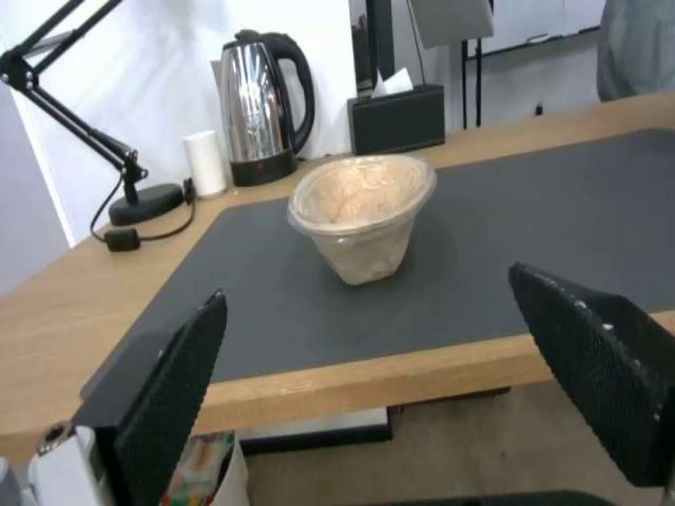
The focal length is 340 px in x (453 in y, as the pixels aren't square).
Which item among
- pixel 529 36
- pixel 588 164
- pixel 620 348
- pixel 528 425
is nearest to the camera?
pixel 620 348

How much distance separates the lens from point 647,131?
55.3cm

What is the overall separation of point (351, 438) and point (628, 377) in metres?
1.313

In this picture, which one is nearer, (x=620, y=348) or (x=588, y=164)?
(x=620, y=348)

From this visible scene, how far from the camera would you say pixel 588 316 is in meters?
0.085

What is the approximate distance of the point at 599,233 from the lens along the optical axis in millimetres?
335

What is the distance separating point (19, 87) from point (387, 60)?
774mm

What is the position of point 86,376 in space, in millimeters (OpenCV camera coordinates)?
(-202, 73, 275)

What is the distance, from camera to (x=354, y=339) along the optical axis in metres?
0.258

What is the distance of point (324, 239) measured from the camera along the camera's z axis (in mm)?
273

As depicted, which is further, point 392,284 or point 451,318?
point 392,284

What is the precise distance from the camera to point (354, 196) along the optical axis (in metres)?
0.411

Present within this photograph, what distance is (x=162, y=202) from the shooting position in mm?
669

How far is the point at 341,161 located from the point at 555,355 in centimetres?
35.1

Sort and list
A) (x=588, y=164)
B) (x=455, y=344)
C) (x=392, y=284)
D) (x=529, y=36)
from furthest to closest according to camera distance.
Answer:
(x=529, y=36)
(x=588, y=164)
(x=392, y=284)
(x=455, y=344)

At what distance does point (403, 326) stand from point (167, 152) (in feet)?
2.610

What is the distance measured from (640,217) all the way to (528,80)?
2693 mm

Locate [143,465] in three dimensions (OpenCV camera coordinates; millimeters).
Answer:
(-40, 33, 71)

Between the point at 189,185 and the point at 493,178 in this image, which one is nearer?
the point at 493,178

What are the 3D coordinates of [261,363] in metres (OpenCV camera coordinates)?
(-0.055, 0.059, 0.250)

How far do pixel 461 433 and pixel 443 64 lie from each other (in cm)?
213.1

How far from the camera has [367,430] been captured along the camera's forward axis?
1282 mm

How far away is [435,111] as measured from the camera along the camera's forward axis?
723mm
